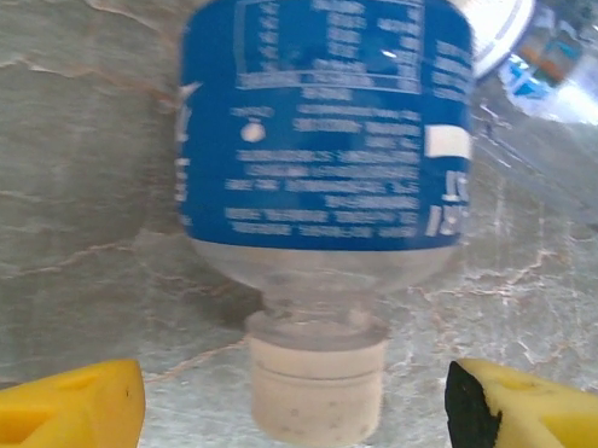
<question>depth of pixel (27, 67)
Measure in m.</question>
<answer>0.11 meters</answer>
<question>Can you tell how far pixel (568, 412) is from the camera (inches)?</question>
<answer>3 inches</answer>
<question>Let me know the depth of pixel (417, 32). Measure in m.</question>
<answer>0.08 meters</answer>
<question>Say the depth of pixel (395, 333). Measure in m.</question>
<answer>0.16 meters</answer>
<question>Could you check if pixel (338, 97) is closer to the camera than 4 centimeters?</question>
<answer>No</answer>
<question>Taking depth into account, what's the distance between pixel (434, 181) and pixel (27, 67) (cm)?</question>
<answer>10 centimeters</answer>
